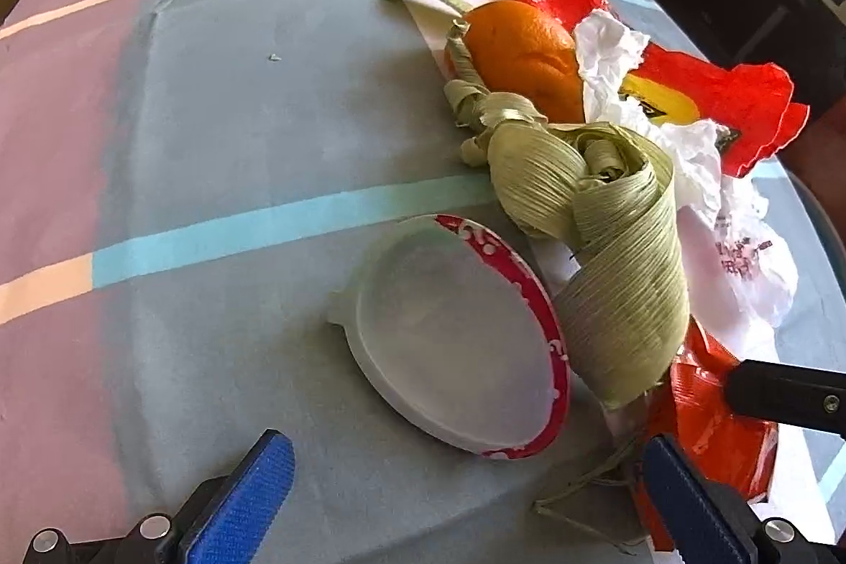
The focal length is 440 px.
If you cut the picture in two and binned the half without the part of the dried green leaf wrap at <614, 251>, which half, right or left, did you bin?

left

Would turning the camera right reduce the error in centring the dried green leaf wrap at <614, 251>?

yes

